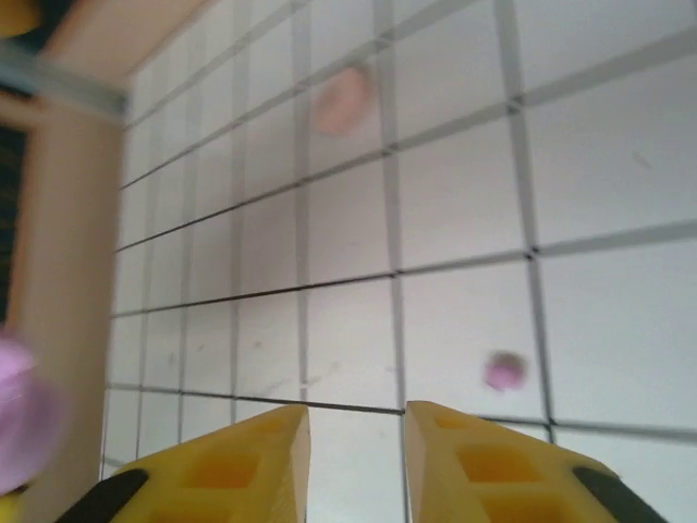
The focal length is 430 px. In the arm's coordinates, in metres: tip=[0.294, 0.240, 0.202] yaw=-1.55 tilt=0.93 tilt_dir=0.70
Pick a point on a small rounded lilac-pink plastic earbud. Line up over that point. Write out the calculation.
Small rounded lilac-pink plastic earbud: pixel (506, 365)
Going straight down, the gripper lands at: (582, 379)
Error right in the image ≈ -0.042 m
Error up in the image ≈ 0.008 m
Image right, in the arm's axes = (cos(yaw), sin(yaw)) = (cos(-1.55), sin(-1.55)) = (0.021, -1.000)
Image up, in the arm's axes = (-sin(yaw), cos(yaw)) = (1.000, 0.021)
Move = error right × image right + error up × image up = -0.042 × (0.021, -1.000) + 0.008 × (1.000, 0.021) = (0.007, 0.042) m
New position = tip + move = (0.294, 0.240) + (0.007, 0.042) = (0.301, 0.282) m
Length of the move = √(0.007² + 0.042²) = 0.043 m
Lined up before moving (within 0.02 m)? 0.043 ≥ 0.02, so no
